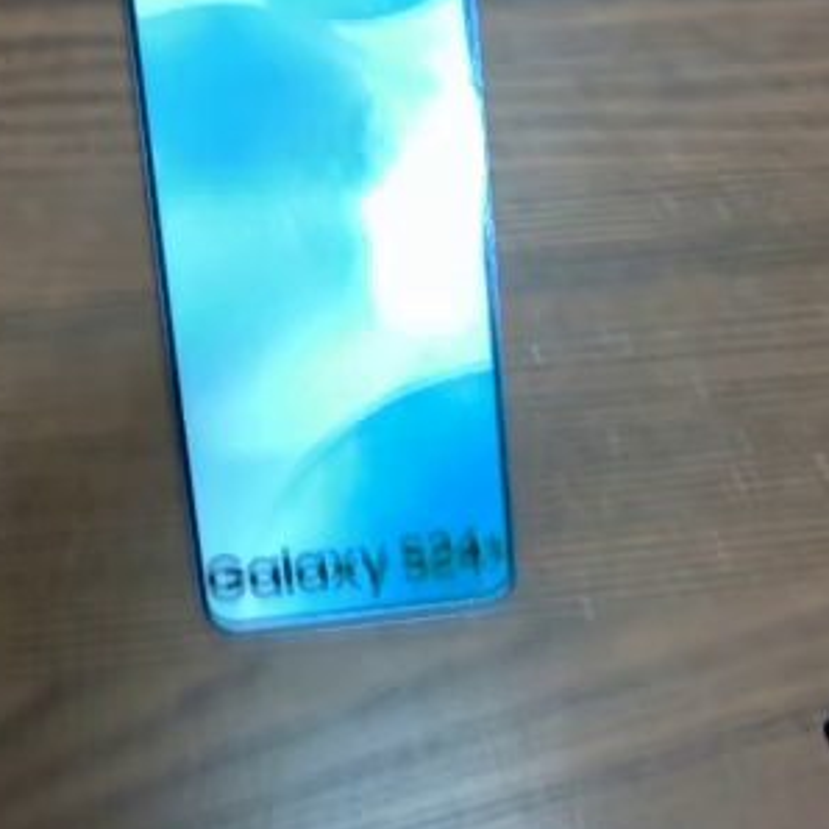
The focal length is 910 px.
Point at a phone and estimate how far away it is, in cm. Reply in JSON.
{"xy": [301, 29], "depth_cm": 19.6}
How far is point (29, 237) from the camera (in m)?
0.206
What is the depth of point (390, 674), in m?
0.224
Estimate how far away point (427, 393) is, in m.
0.208
